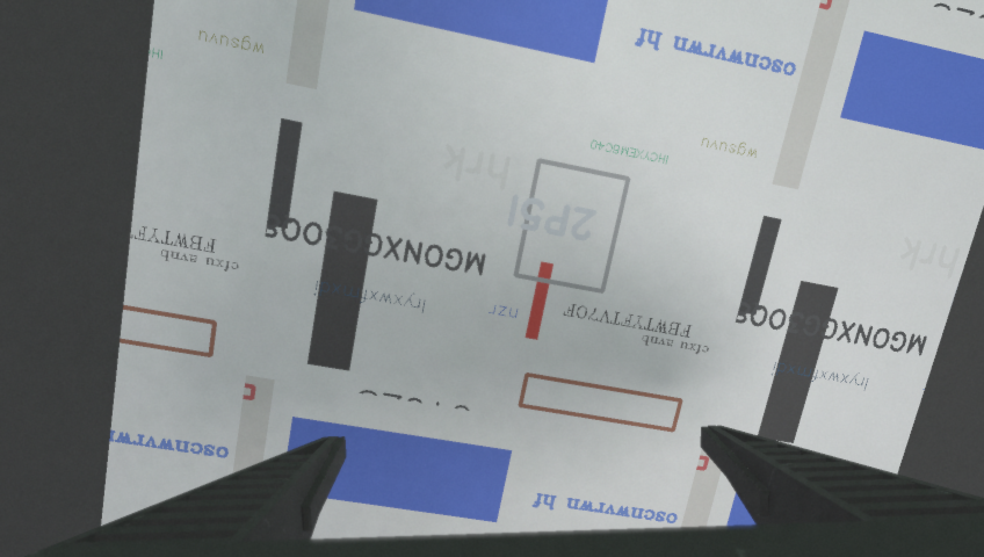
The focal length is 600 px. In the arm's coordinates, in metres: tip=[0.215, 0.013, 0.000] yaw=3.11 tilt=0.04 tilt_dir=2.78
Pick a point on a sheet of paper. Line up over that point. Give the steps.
Sheet of paper: at (540, 248)
Where the gripper would land: (514, 406)
Offset right in the picture ≈ 0.007 m
Offset up in the picture ≈ 0.041 m
Picture right, in the arm's axes = (cos(yaw), sin(yaw)) = (cos(3.11), sin(3.11)) = (-1.000, 0.032)
Picture up, in the arm's axes = (-sin(yaw), cos(yaw)) = (-0.032, -1.000)
Move = offset right × picture right + offset up × picture up = 0.007 × (-1.000, 0.032) + 0.041 × (-0.032, -1.000) = (-0.008, -0.041) m
New position = tip + move = (0.215, 0.013) + (-0.008, -0.041) = (0.207, -0.028) m
Distance to move = √((-0.008)² + (-0.041)²) = 0.042 m
Lined up to begin with (within 0.02 m)? 0.042 ≥ 0.02, so no
